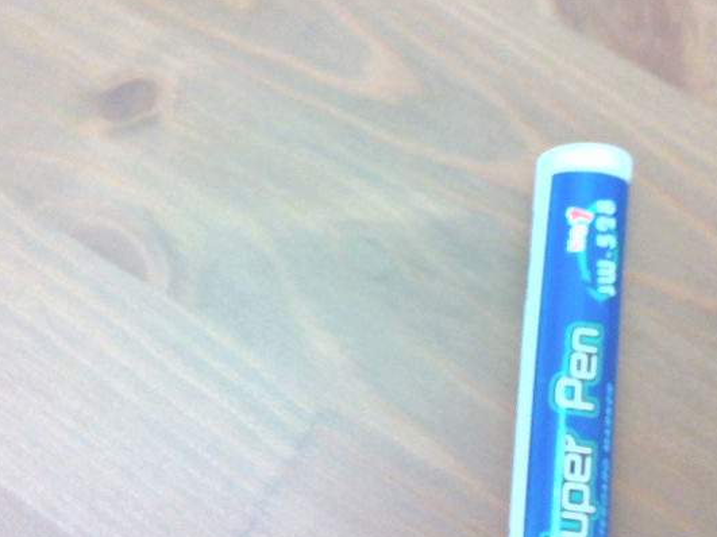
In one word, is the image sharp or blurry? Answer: Blurry
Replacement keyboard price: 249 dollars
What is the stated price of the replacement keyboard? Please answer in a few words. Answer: 249 dollars
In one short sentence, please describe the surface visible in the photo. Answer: The surface is light brown wood with visible grain and knots.
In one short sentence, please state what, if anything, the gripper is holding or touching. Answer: No gripper is visible in the photo, so nothing is seen being held or touched.
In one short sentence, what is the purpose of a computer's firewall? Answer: A firewall monitors network traffic and blocks unauthorised connections.
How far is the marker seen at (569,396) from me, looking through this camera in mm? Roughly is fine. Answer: Approx. 140 mm
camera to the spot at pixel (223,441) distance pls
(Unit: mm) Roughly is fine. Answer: Approx. 154 mm
